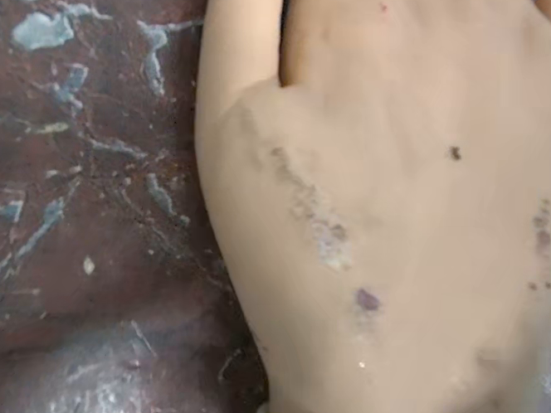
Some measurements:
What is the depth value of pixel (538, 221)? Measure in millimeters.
I'd estimate 145 millimeters.
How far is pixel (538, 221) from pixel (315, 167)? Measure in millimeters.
Estimated: 52 millimeters.
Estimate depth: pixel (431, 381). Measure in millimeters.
Approximately 134 millimeters.
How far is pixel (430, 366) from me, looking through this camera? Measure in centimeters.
Roughly 13.4 centimeters.
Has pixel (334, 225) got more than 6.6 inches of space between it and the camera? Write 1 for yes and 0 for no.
0
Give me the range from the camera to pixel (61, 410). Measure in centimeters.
About 11.5 centimeters from the camera.
